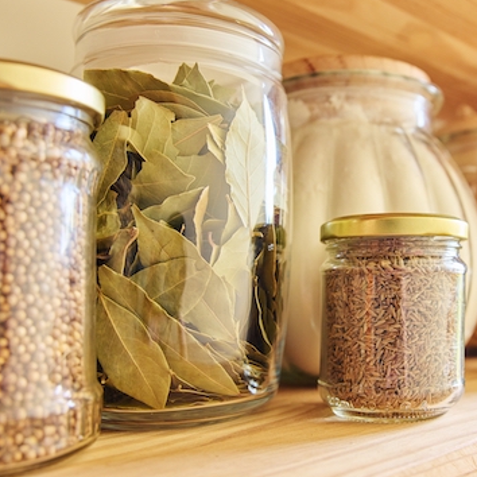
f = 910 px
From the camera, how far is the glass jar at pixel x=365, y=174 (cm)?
I'd say 49.8 centimeters.
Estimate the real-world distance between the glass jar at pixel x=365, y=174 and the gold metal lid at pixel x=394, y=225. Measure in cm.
Straight line: 10.2 centimeters.
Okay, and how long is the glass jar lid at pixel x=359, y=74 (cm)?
Approximately 9.0 centimeters.
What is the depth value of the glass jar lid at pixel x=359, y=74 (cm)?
51.4 centimeters or so.
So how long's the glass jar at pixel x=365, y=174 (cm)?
I make the glass jar at pixel x=365, y=174 about 18.5 centimeters.
